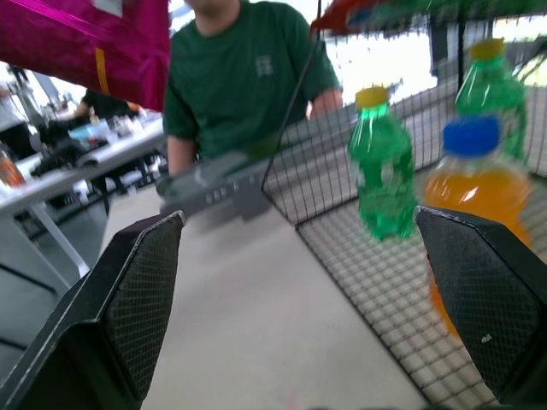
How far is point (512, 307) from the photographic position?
0.063 m

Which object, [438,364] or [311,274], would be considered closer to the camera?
[438,364]

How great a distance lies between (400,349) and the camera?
259 millimetres

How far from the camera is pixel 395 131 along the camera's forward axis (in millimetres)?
305

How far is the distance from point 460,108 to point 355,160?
0.096m

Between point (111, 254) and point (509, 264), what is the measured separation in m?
0.080

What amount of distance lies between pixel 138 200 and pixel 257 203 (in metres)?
0.380

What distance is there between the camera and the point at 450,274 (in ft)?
0.276

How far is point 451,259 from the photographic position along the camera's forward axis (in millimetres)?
83

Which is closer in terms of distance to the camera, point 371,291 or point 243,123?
point 371,291

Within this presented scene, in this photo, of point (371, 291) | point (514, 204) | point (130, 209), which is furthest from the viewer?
point (130, 209)

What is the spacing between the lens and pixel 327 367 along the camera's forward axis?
0.871 ft

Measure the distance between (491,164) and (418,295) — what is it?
143mm

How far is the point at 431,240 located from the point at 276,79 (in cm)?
80.5

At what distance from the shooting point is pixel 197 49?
82.1cm

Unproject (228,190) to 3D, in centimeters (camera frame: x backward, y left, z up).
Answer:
(-46.4, 5.2, 1.7)

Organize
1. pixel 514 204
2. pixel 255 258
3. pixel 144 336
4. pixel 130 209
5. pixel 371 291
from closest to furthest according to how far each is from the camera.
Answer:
pixel 144 336, pixel 514 204, pixel 371 291, pixel 255 258, pixel 130 209

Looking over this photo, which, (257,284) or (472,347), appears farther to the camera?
(257,284)

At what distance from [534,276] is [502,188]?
0.530 feet

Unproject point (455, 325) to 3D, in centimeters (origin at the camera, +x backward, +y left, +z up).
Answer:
(-8.4, -4.7, -3.1)

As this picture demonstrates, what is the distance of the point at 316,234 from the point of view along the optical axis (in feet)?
1.372

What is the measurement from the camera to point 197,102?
85.7 cm

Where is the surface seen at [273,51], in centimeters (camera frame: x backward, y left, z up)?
(-82.1, -1.8, 36.8)
